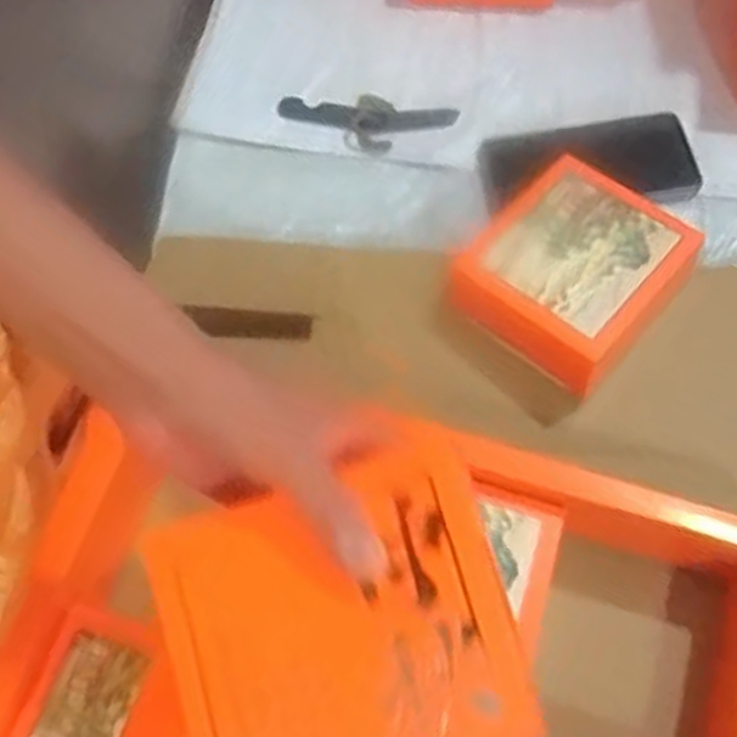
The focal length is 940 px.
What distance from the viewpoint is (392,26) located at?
2.591 feet

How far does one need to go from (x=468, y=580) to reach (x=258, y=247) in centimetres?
37.0

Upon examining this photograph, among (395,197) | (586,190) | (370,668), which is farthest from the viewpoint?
(395,197)

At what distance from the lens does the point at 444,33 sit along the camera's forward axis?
31.17 inches

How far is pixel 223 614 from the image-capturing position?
1.195ft

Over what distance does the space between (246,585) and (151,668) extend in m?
0.17

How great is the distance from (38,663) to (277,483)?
0.22m

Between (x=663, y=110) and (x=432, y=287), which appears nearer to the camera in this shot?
(x=432, y=287)

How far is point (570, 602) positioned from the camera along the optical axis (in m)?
0.56

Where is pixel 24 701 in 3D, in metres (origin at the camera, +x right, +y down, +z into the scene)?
(-0.170, 0.164, 0.499)

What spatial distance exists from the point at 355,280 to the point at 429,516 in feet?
1.03

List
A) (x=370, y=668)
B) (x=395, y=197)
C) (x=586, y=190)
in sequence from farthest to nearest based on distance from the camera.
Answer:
(x=395, y=197)
(x=586, y=190)
(x=370, y=668)

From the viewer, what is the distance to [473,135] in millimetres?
757

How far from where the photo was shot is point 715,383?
0.61m

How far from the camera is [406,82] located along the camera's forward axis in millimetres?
765

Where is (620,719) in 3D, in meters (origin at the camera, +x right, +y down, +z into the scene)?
(0.140, 0.190, 0.526)

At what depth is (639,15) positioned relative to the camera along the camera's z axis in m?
0.80

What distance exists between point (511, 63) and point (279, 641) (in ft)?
1.88

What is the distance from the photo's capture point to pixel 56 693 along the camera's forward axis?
50.1cm

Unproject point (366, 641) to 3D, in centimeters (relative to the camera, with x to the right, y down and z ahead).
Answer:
(0.1, 9.9, 35.5)

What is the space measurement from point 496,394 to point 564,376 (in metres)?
0.05

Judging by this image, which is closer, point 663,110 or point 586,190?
point 586,190

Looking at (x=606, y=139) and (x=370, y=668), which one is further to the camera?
(x=606, y=139)
